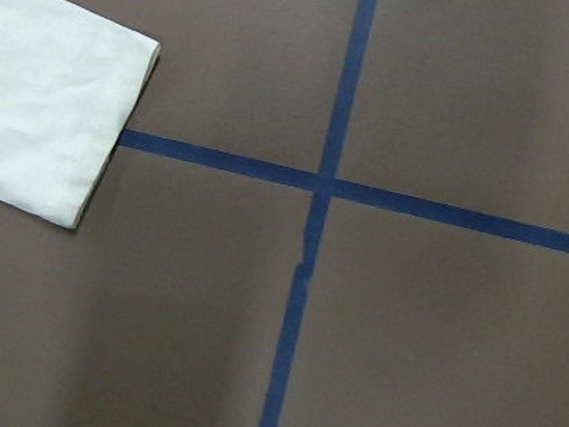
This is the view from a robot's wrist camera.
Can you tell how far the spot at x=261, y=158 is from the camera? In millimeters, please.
I'd estimate 357 mm.
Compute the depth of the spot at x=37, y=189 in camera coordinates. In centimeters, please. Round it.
36 cm.
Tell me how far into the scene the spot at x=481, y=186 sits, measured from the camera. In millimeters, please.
I'd say 353 mm.
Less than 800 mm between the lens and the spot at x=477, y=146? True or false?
true
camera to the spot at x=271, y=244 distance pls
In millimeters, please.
Close to 357 mm.
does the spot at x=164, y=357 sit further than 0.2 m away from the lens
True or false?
true
